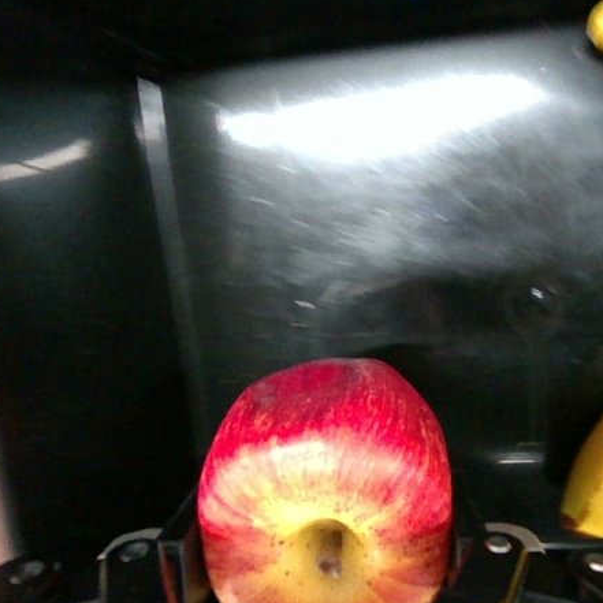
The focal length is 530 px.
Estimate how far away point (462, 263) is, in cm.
21.1
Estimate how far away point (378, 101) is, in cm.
20.3
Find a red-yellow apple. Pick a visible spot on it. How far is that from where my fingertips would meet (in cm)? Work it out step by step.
Where the fingertips would meet: at (334, 494), depth ≈ 16.4 cm
Red-yellow apple: at (326, 497), depth ≈ 12.1 cm
Forward = object depth - fingertip depth = 12.1 - 16.4 = -4.3 cm
Right of the fingertips ≈ 0.1 cm
Down from the fingertips ≈ -1.6 cm
Straight-line distance = sqrt(forward^2 + right^2 + down^2) = sqrt((-4.3)^2 + 0.1^2 + (-1.6)^2) = 4.6 cm
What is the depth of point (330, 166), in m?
0.210
